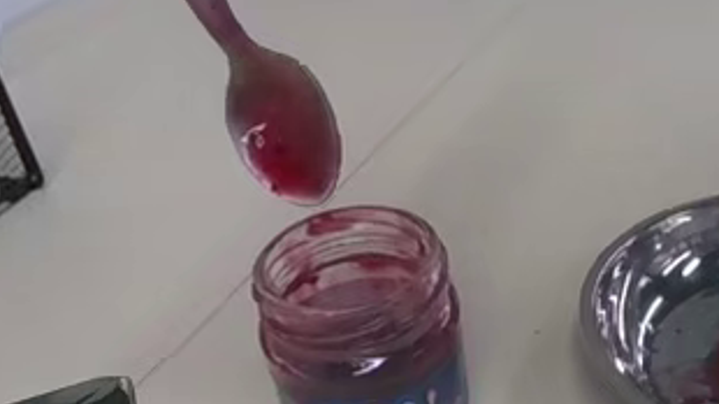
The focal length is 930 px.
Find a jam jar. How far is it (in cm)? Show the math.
Location: (356, 296)
Opposite edges: (273, 376), (461, 348)
Span in pixels = sqrt((461 - 273)^2 + (376 - 348)^2) = 190 px
Physical span ≈ 5.1 cm
Distance from the camera = focal length * physical span / span in pixels = 930 * 5.1 / 190 = 25.0 cm
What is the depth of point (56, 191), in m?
0.47
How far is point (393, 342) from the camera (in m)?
0.23
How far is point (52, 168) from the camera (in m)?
0.49
